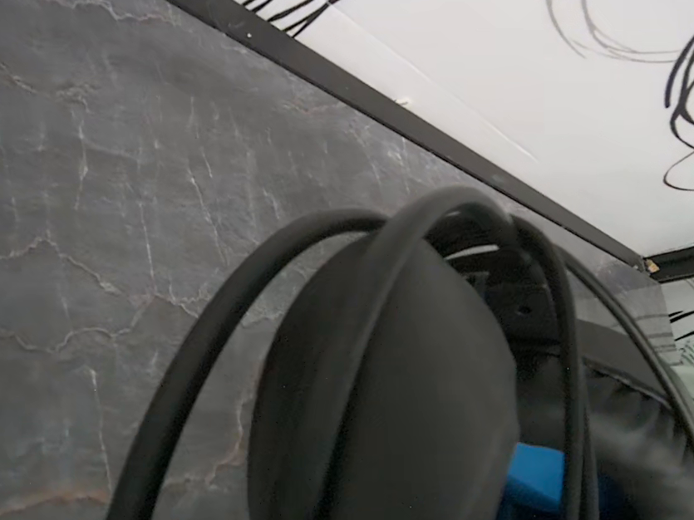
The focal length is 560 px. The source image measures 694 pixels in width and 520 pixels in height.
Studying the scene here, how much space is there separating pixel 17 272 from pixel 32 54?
68 millimetres

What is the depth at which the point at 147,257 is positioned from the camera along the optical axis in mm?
183

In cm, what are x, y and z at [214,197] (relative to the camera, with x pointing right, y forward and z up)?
(-5.3, 21.2, 2.3)

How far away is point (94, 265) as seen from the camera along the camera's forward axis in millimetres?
168

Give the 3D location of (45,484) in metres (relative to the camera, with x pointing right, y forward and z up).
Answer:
(-0.082, 0.143, -0.057)

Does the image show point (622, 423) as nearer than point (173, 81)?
Yes

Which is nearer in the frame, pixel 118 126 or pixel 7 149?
pixel 7 149

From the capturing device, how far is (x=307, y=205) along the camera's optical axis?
0.831 ft

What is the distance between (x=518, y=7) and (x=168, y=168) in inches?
8.88

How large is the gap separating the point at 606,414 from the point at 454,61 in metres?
0.248

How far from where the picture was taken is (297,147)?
258 mm

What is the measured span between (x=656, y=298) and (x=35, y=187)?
743mm

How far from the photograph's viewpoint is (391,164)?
1.044ft

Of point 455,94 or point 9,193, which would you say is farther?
point 455,94

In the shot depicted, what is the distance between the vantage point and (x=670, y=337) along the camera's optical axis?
2.425 feet

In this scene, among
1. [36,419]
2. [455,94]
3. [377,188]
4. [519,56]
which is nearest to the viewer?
[36,419]

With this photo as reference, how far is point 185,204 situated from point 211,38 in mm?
76

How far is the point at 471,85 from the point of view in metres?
0.381

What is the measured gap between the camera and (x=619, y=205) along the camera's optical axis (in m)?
0.587

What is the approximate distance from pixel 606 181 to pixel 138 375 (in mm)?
480

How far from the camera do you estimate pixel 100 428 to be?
15.8cm

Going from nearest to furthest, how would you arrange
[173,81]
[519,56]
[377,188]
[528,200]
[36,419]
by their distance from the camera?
[36,419] → [173,81] → [377,188] → [519,56] → [528,200]

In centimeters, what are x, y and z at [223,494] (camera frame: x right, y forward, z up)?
(-4.3, 18.6, -7.4)
